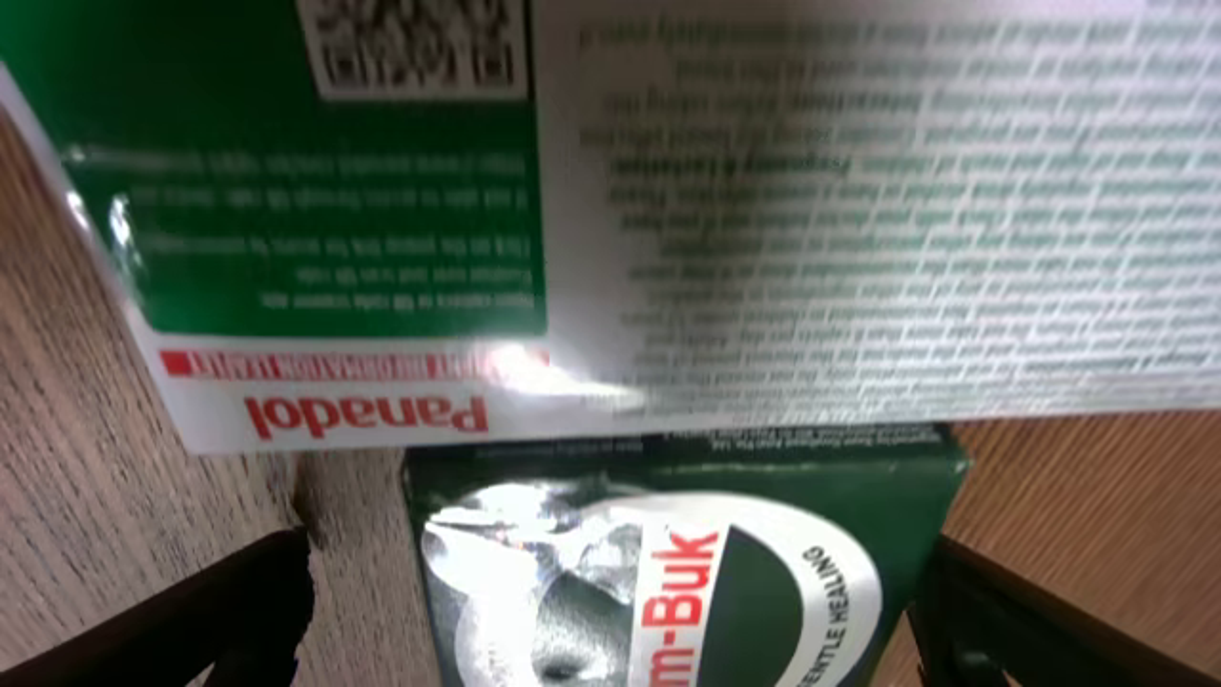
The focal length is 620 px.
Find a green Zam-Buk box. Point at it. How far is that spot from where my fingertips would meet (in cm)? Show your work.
Where the fingertips would meet: pixel (604, 563), depth: about 9.5 cm
Green Zam-Buk box: pixel (676, 560), depth: about 7.7 cm
Ahead = object depth - fingertip depth = 7.7 - 9.5 = -1.8 cm
Right of the fingertips: about 0.9 cm
Down from the fingertips: about -0.7 cm
Total distance = sqrt(ahead^2 + right^2 + down^2) = sqrt((-1.8)^2 + 0.9^2 + (-0.7)^2) = 2.1 cm
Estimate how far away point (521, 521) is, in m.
0.071
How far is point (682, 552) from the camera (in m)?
0.076
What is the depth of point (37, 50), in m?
0.040
